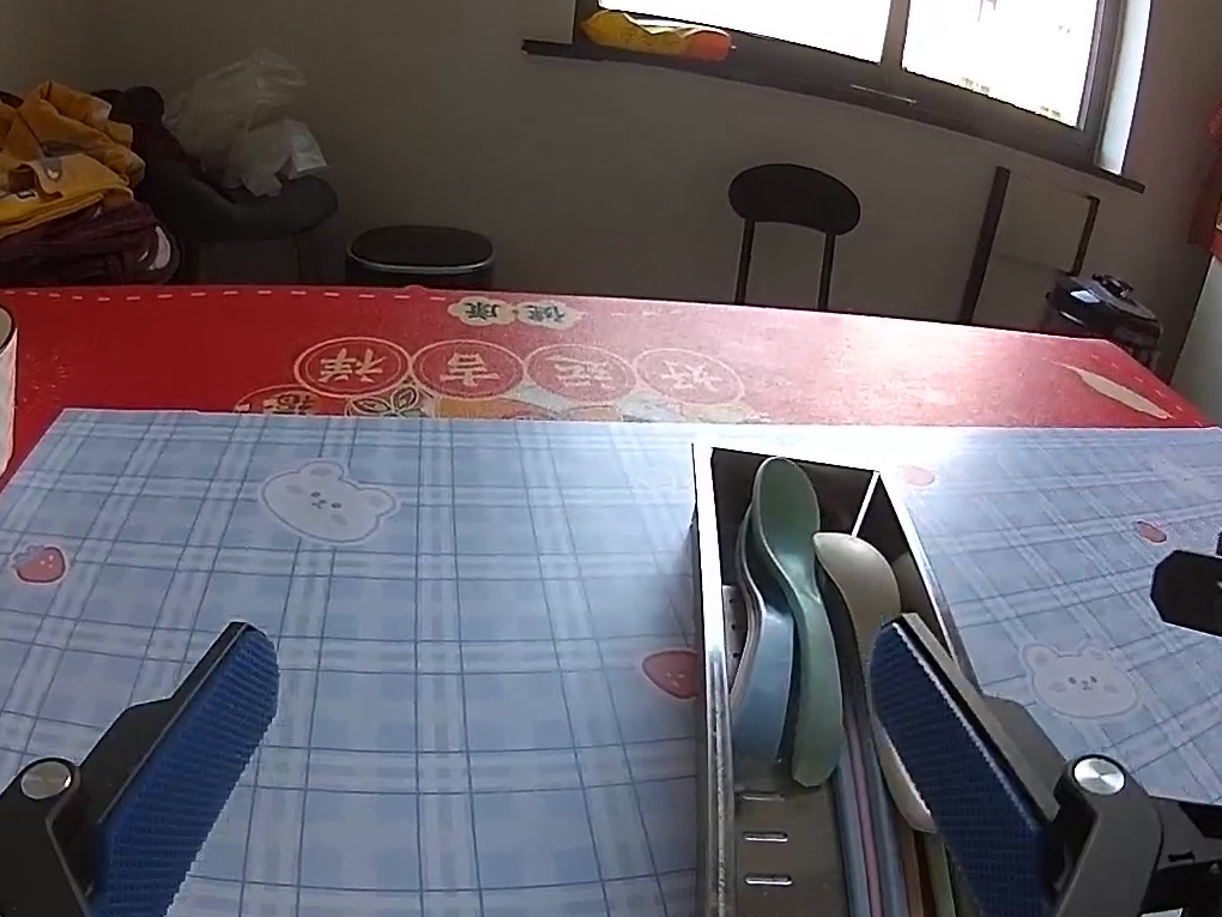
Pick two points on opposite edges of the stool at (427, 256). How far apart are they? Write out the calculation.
True span ≈ 22.9 cm
Edges: (347, 253), (494, 259)
Span in the image = √((494 - 347)² + (259 - 253)²) = 147 px
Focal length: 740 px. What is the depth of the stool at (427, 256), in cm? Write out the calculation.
Distance from the camera = focal length · true span / span in the image = 740 · 22.9 / 147 = 115.3 cm
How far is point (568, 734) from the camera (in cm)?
23.0
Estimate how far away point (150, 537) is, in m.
0.284
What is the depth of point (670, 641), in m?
0.275
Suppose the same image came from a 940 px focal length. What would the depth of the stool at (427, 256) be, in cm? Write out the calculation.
Distance from the camera = focal length · true span / span in the image = 940 · 22.9 / 147 = 146.4 cm
